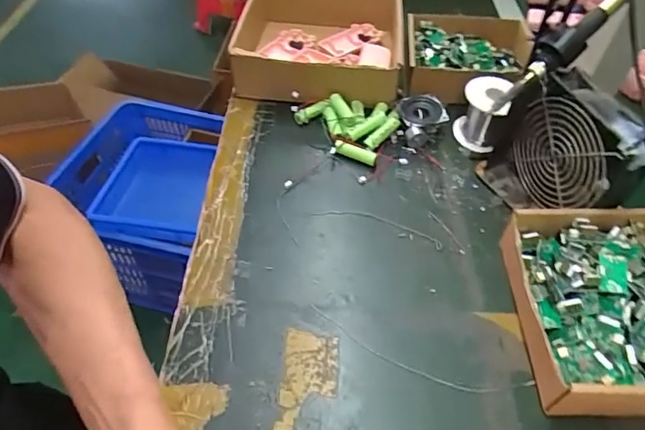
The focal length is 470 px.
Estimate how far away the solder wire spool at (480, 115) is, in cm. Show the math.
Edge pixels: (494, 76), (469, 151)
True size ~ 9.3 cm
Size in the image = sqrt((494 - 469)**2 + (151 - 76)**2) = 79 px
Depth = focal length * true size / size in the image = 470 * 9.3 / 79 = 55.3 cm
